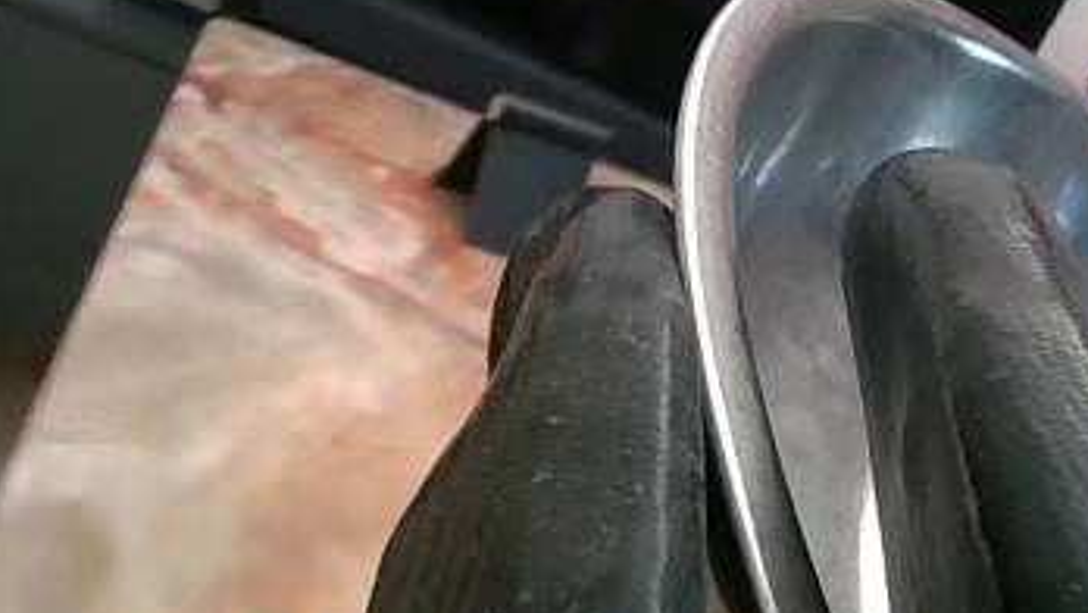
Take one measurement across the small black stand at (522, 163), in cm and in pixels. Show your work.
Physical span ≈ 8.7 cm
Opposite edges: (467, 240), (559, 113)
Span in the image = sqrt((559 - 467)^2 + (240 - 113)^2) = 157 px
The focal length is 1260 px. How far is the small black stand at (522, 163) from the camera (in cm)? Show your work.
Depth = focal length * physical span / span in the image = 1260 * 8.7 / 157 = 69.8 cm
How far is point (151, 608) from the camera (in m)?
0.351
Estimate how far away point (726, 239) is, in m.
0.097
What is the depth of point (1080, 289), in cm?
8.2
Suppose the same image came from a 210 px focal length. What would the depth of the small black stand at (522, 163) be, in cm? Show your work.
Depth = focal length * physical span / span in the image = 210 * 8.7 / 157 = 11.6 cm
